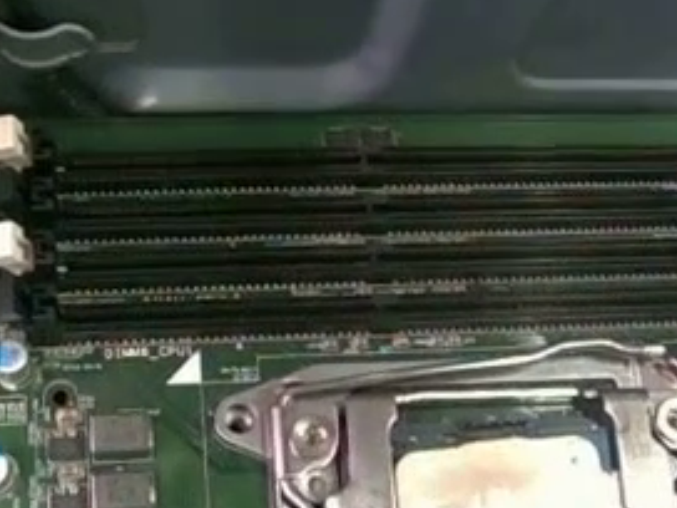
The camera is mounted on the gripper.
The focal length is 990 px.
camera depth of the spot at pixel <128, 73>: 0.196 m
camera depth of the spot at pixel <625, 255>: 0.204 m
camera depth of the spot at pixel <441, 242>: 0.199 m
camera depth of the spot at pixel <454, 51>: 0.197 m
